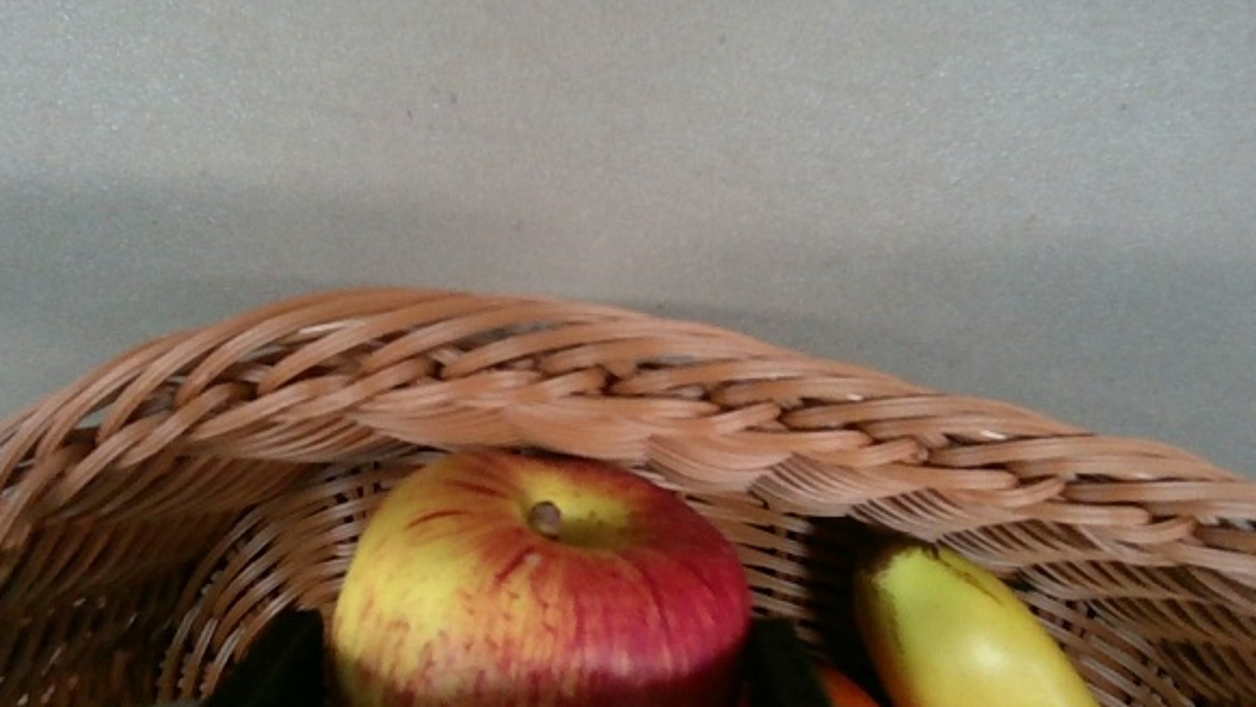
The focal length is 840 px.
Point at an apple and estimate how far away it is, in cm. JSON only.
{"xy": [541, 619], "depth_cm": 12.6}
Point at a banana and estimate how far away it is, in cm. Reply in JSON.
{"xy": [967, 664], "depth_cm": 15.8}
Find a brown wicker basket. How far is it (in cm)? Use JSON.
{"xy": [102, 550], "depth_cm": 15.9}
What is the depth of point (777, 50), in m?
0.176
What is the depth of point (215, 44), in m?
0.176
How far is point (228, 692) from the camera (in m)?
0.123
